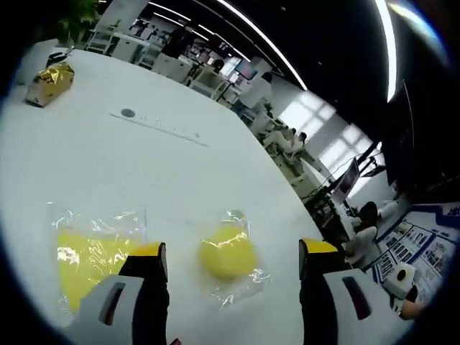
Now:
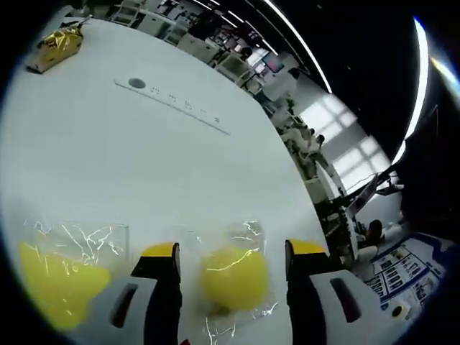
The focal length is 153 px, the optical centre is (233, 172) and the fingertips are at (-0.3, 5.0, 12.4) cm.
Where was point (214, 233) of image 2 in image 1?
[205, 223]
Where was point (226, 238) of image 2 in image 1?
[217, 224]
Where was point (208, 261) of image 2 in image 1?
[204, 242]
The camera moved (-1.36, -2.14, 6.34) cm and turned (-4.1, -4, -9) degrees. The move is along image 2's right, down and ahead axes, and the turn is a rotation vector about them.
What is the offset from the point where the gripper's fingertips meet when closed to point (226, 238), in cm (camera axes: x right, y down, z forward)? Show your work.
Same point in image 1: (217, 224)
Lens distortion: too large to triangulate
Estimated depth: about 19.4 cm
Right of the camera: about -0.9 cm
Down from the camera: about 9.0 cm
From the fingertips = (right, down, depth) - fingertips = (-0.9, 9.0, 19.4) - (-0.3, 5.0, 12.4) = (-0.6, 4.0, 7.0) cm
Would the fingertips close on that exact spot? no
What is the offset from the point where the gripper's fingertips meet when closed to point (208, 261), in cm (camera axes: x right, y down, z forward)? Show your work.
Same point in image 1: (204, 242)
Lens distortion: too large to triangulate
Estimated depth: about 15.5 cm
Right of the camera: about -2.8 cm
Down from the camera: about 10.4 cm
From the fingertips = (right, down, depth) - fingertips = (-2.8, 10.4, 15.5) - (-0.3, 5.0, 12.4) = (-2.5, 5.4, 3.1) cm
Would the fingertips close on that exact spot? no
